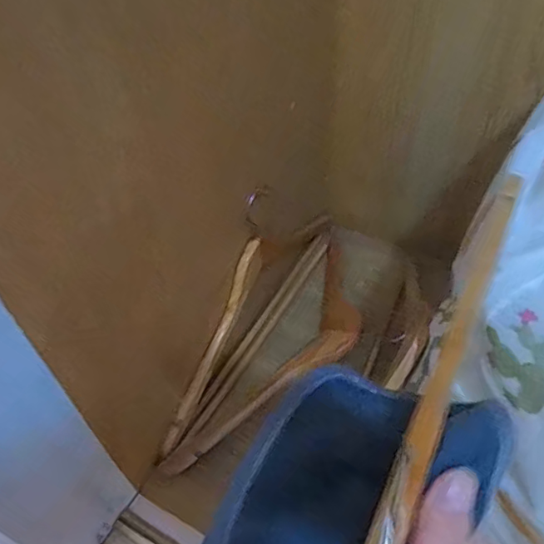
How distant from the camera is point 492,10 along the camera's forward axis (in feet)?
1.719

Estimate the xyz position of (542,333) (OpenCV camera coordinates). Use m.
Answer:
(0.165, 0.038, 0.320)

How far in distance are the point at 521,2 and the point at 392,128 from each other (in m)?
0.201

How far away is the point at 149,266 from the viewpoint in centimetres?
44.9

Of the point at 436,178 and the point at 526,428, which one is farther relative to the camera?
the point at 436,178

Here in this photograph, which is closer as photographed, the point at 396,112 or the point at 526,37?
the point at 526,37

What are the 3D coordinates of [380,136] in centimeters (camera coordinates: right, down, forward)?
(14.3, -17.8, 68.8)

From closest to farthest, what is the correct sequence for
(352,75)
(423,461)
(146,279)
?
(423,461) → (146,279) → (352,75)

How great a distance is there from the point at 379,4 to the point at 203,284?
0.353m

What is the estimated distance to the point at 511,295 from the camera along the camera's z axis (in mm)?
344

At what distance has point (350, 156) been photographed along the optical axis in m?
0.731

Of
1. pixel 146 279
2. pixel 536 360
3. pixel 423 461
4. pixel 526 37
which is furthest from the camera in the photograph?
pixel 526 37

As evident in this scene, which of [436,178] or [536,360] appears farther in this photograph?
[436,178]

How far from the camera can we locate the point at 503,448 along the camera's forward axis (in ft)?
0.693

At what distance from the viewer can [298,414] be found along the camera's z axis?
24.1 cm

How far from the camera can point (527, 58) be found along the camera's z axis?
0.535m

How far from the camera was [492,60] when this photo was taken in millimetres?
556

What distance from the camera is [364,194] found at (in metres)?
0.769

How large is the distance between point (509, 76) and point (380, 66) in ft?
0.463

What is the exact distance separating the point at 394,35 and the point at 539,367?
41.4 cm

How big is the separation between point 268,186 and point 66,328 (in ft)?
0.937

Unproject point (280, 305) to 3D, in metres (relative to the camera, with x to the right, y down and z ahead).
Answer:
(0.012, 0.046, 0.720)

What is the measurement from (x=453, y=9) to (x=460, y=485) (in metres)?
0.501
